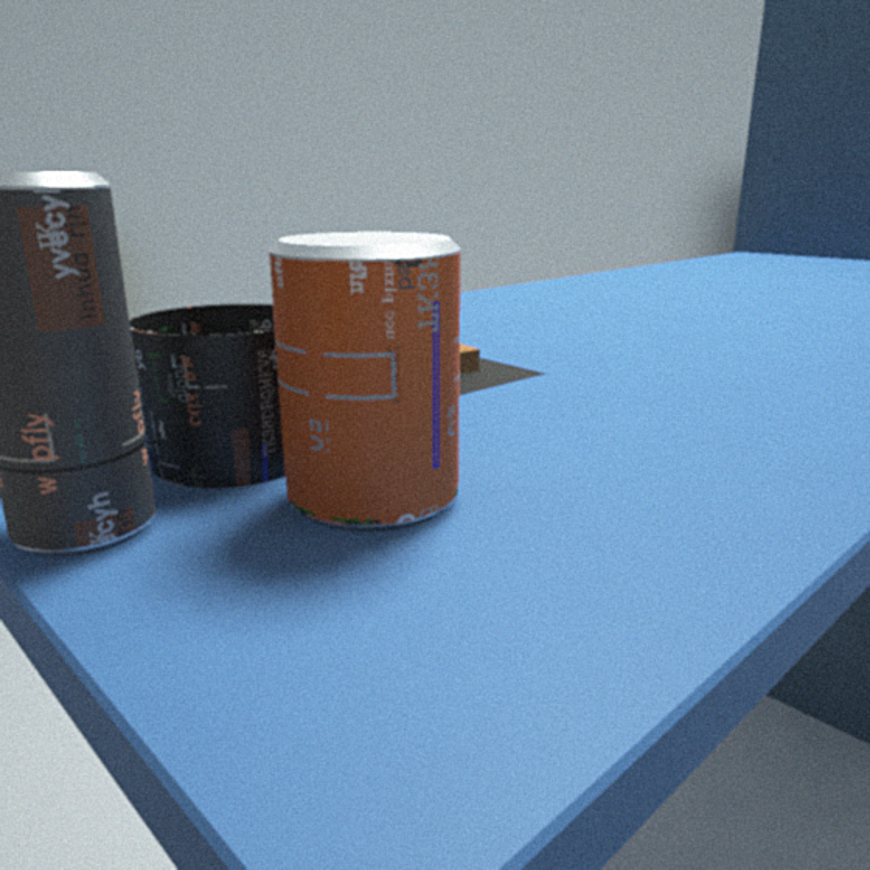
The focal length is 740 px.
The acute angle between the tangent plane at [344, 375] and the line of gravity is 0°.
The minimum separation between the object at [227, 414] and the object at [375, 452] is 0.9 cm.
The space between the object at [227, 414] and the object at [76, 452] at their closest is 2.1 cm.
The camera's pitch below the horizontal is 19°.
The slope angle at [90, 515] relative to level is 90°.
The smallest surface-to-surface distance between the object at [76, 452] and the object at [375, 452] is 5.3 cm.
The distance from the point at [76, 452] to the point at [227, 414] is 7.3 cm.
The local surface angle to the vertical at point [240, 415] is 2°.
